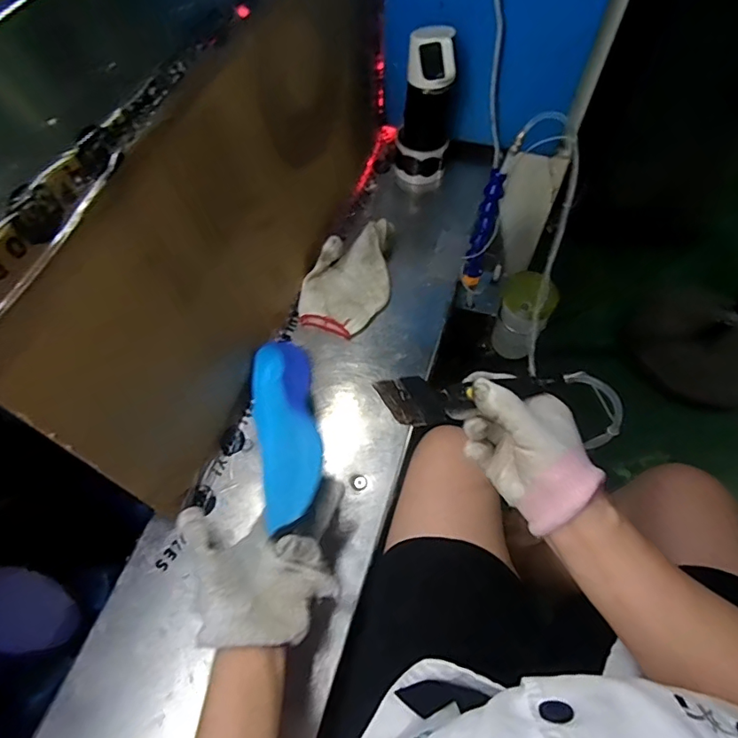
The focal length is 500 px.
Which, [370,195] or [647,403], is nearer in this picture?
[370,195]

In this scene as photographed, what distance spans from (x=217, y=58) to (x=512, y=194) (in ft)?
1.942

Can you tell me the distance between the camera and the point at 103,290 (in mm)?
356

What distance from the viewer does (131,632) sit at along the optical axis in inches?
18.58

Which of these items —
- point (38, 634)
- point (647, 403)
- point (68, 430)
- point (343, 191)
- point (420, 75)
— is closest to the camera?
point (68, 430)

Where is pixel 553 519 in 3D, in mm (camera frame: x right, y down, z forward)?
(126, 103, 341)

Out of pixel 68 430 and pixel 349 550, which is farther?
pixel 349 550

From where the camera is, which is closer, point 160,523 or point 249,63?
point 249,63

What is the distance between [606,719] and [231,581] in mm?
288

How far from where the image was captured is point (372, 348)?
0.633 m

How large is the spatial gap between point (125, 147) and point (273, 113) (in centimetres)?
20.9

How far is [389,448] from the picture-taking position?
571 mm

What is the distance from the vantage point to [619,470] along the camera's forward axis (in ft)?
3.943

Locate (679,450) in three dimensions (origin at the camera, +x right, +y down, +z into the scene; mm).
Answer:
(777, 203, 1246)

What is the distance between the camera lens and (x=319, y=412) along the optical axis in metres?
0.589

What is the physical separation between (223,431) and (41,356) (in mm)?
244

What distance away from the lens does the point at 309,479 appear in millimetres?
438

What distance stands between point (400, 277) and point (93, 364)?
430 mm

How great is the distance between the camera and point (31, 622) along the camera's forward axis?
1.646 feet

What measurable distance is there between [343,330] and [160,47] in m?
0.352

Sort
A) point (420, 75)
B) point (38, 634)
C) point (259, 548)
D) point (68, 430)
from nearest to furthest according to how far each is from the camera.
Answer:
point (68, 430)
point (259, 548)
point (38, 634)
point (420, 75)

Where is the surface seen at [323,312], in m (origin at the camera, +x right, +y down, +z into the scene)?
(-0.059, -0.073, 0.645)

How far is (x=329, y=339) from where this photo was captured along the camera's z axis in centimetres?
63.3
